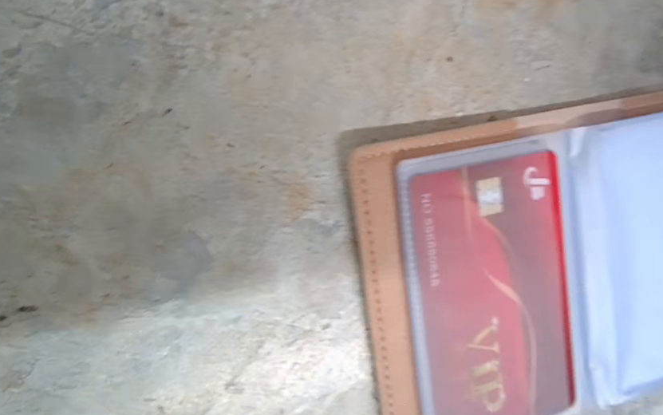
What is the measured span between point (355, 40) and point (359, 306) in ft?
0.26

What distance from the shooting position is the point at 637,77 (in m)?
0.18

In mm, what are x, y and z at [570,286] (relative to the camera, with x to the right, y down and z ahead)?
(87, 27, 187)

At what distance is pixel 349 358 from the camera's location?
0.18 m

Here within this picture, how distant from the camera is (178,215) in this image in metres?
0.16

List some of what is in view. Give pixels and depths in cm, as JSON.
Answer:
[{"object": "pale-blue pocket", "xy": [660, 253], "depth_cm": 18.9}, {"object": "red credit card", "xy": [486, 295], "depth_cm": 18.1}]

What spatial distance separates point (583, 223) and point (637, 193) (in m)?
0.03

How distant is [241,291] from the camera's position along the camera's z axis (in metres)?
0.17

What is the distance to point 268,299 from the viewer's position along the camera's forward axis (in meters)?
0.17

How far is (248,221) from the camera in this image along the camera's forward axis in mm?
166

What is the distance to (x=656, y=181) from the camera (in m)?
0.18

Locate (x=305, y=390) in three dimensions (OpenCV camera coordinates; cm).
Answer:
(-0.7, 5.3, 17.7)

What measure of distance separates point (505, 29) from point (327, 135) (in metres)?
0.07

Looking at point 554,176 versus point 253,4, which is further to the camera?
point 554,176

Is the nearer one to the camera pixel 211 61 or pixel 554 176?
pixel 211 61

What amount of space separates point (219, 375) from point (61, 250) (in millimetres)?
55

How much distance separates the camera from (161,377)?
0.17 m
